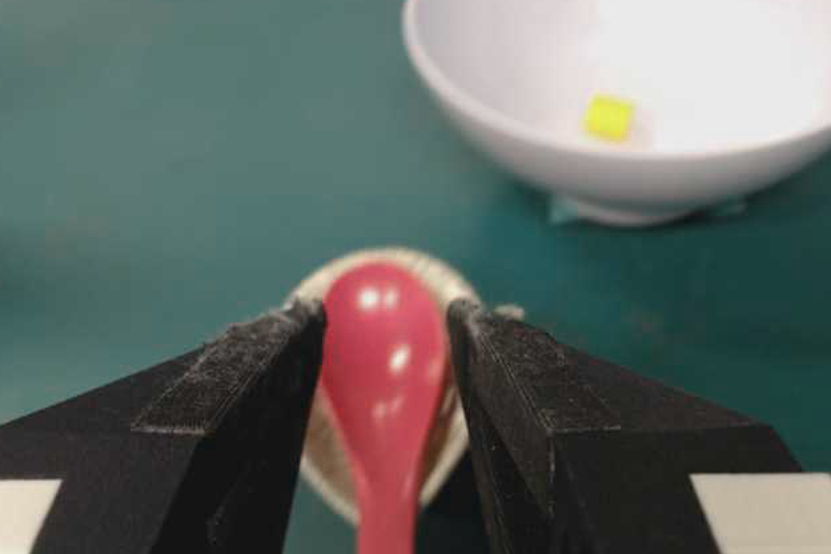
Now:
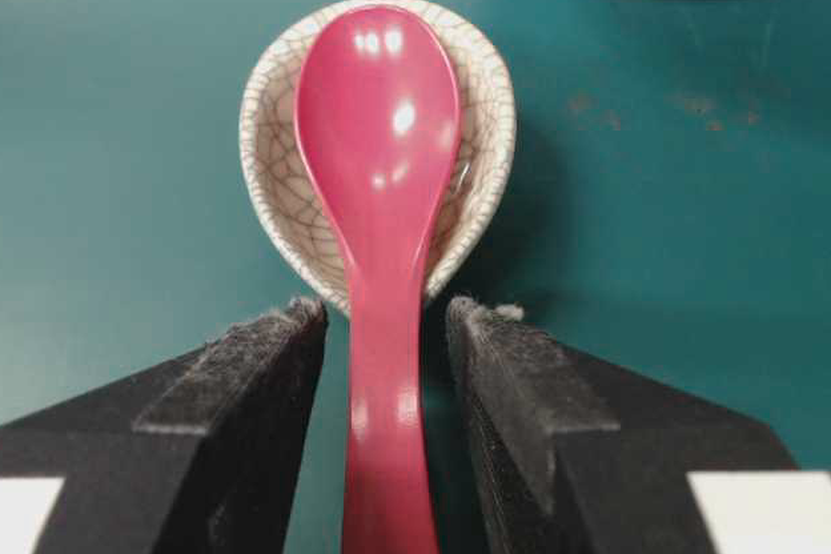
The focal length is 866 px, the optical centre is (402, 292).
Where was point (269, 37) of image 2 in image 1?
[292, 278]
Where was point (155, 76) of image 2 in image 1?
[199, 315]
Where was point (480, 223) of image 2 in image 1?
[458, 440]
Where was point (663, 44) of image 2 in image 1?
[615, 271]
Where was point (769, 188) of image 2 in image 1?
[705, 394]
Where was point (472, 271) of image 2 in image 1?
[458, 475]
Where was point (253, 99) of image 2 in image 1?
hidden
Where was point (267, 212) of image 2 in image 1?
hidden
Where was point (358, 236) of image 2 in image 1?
[361, 454]
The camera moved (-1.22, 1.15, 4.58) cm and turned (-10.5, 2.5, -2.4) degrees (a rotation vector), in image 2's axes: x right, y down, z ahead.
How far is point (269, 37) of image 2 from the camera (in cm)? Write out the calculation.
Match in image 1: (292, 278)
Lens distortion: small
Without the rotation = (292, 278) rotated by (10.5, -2.5, 2.4) degrees = (255, 111)
Disparity in y = 111 - 37 = 74 px
Pixels from centre = 111 - 292 = -181 px
Depth = (focal length * move down - pixels from centre * move ahead) / disparity = (866 * 1.15 - (-181) * 4.58) / 74 = (995.9 - (-828.98)) / 74 = 1824.88 / 74 = 24.7 cm
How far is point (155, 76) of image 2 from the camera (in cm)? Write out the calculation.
Match in image 1: (199, 315)
Lens distortion: small
Without the rotation = (199, 315) rotated by (10.5, -2.5, 2.4) degrees = (158, 145)
Disparity in y = 145 - 76 = 69 px
Pixels from centre = 145 - 292 = -147 px
Depth = (focal length * move down - pixels from centre * move ahead) / disparity = (866 * 1.15 - (-147) * 4.58) / 69 = (995.9 - (-673.26)) / 69 = 1669.16 / 69 = 24.2 cm
